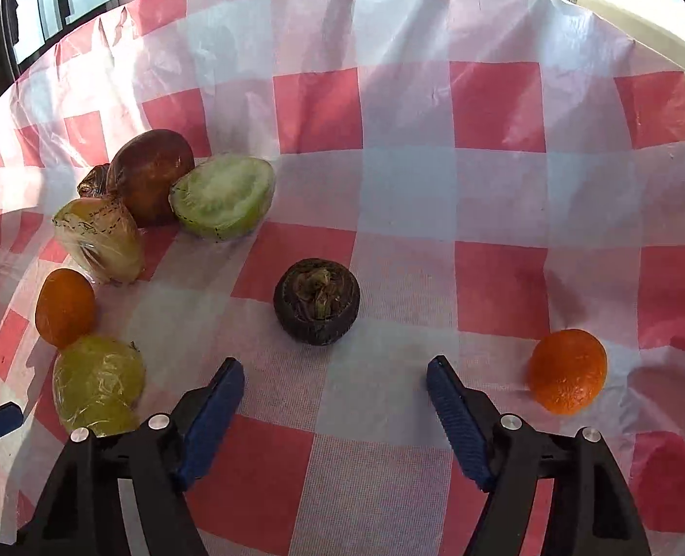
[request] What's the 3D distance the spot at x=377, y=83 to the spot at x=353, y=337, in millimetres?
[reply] Approximately 143 millimeters.
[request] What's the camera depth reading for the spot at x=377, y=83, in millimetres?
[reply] Approximately 149 millimeters.
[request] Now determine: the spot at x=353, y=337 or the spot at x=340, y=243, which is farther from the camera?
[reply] The spot at x=340, y=243.
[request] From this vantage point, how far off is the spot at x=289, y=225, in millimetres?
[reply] Approximately 175 millimeters.
